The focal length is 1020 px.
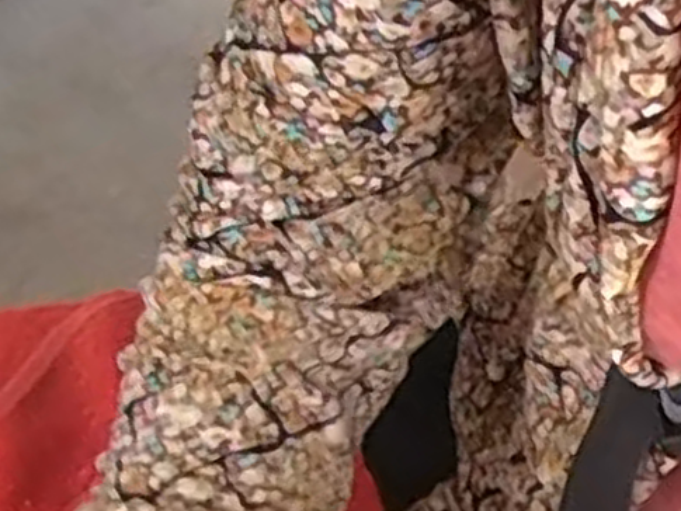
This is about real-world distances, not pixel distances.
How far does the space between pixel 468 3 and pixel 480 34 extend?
1.7 cm

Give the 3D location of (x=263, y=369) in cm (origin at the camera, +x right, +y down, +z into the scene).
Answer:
(-2.4, 3.7, 32.7)

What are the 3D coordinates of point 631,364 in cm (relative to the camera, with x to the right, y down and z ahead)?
(7.9, 2.9, 27.1)

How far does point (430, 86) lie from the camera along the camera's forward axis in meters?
0.306

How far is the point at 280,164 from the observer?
33.4 cm

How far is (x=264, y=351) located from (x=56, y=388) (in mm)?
136

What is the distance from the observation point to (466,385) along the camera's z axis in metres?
0.445

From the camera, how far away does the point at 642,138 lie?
225mm

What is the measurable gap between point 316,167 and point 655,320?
12.3 centimetres

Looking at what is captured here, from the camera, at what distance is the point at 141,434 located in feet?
1.085

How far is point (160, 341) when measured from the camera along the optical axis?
0.339 metres

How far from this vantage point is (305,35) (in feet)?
0.987

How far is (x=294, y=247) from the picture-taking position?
0.336m

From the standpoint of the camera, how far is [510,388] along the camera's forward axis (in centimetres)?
42.8

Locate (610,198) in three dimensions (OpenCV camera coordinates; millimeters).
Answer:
(66, -14, 243)

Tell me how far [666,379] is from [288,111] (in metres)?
0.138
